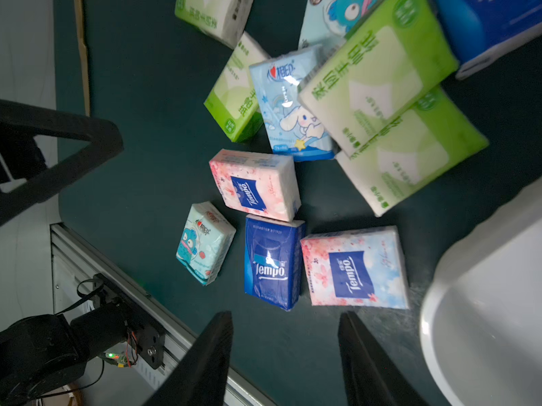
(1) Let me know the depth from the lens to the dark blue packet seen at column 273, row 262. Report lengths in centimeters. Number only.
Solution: 20.4
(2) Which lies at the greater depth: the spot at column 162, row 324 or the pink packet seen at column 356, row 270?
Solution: spot at column 162, row 324
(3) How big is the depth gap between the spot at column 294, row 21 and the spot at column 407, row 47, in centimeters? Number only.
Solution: 7.9
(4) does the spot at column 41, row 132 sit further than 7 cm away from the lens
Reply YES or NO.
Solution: YES
